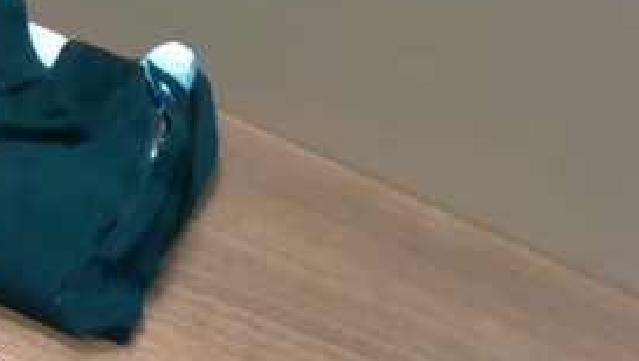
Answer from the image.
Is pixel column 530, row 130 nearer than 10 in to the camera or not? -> no
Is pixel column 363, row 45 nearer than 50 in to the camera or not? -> yes
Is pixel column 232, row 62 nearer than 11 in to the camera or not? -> no
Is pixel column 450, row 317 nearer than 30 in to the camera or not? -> yes
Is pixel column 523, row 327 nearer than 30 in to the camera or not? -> yes
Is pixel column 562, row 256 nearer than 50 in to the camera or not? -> yes
